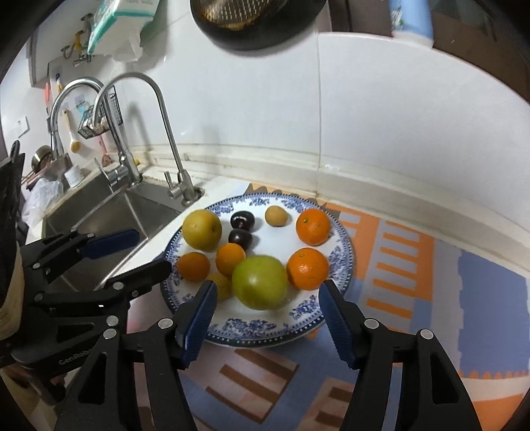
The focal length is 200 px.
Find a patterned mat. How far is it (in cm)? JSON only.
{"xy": [414, 265], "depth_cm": 19.3}
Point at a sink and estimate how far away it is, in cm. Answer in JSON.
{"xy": [99, 219], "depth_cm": 37.7}
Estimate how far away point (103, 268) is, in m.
0.24
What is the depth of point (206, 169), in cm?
41.4
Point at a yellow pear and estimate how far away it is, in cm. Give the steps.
Position in the image: (202, 229)
Edges: (183, 221), (221, 238)
Size in the image = √((221 − 183)² + (238 − 221)²) = 42 px
Real size ≈ 4.9 cm
Depth = focal length × real size ÷ size in the image = 200 × 4.9 ÷ 42 = 23.3 cm
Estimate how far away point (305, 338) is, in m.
0.16
